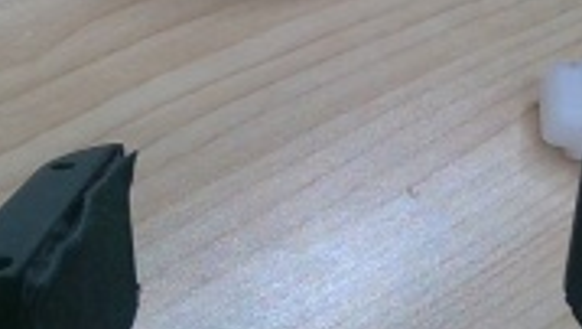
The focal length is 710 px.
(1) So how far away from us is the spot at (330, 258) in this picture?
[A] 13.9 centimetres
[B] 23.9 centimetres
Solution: A
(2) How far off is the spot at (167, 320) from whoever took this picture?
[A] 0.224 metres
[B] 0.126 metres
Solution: B
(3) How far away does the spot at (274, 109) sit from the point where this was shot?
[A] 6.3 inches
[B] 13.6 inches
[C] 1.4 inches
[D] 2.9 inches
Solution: A
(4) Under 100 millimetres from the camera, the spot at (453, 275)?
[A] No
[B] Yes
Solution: A
